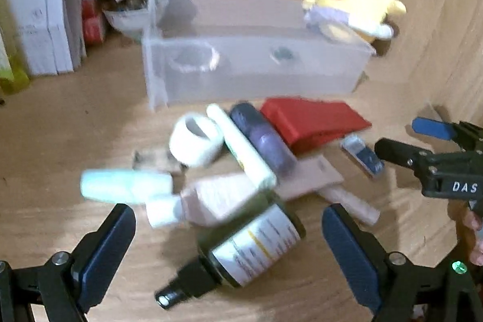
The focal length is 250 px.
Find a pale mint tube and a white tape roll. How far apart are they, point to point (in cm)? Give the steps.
Pale mint tube: pixel (115, 186), depth ≈ 16.4 cm
White tape roll: pixel (196, 140), depth ≈ 17.9 cm
Gap across the image ≈ 6.7 cm
Depth gap = 17.9 - 16.4 = 1.5 cm
Distance = sqrt(gap across the image^2 + depth gap^2) = sqrt(6.7^2 + 1.5^2) = 6.9 cm
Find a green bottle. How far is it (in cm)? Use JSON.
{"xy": [241, 248], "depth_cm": 11.6}
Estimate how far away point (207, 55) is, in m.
0.210
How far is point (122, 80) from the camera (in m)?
0.271
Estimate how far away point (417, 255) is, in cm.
15.4
